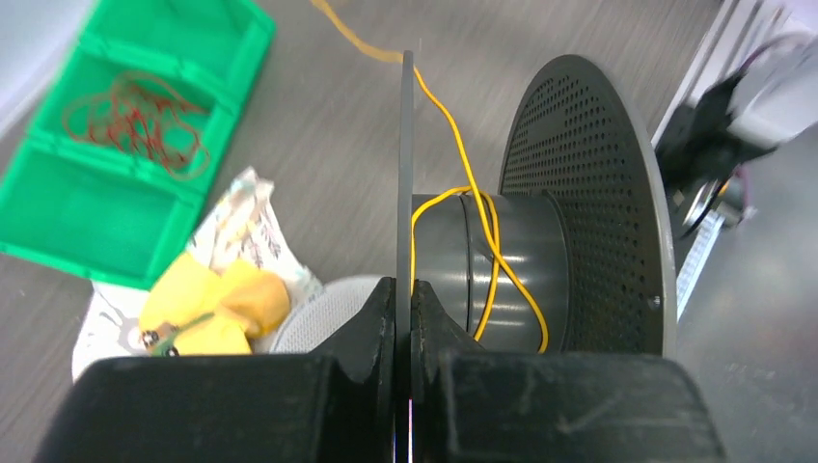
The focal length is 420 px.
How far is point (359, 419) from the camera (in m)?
0.050
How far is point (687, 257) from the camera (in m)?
0.521
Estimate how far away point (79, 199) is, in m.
0.502
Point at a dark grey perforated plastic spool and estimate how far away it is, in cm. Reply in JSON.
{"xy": [581, 156], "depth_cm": 15.4}
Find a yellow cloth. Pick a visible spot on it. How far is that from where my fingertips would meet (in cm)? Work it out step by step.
Where the fingertips would meet: at (401, 284), depth: about 14.9 cm
Yellow cloth: at (245, 299), depth: about 43.7 cm
Forward = object depth - fingertip depth = 43.7 - 14.9 = 28.8 cm
Right of the fingertips: about -16.9 cm
Down from the fingertips: about 5.1 cm
Distance = sqrt(forward^2 + right^2 + down^2) = sqrt(28.8^2 + (-16.9)^2 + 5.1^2) = 33.8 cm
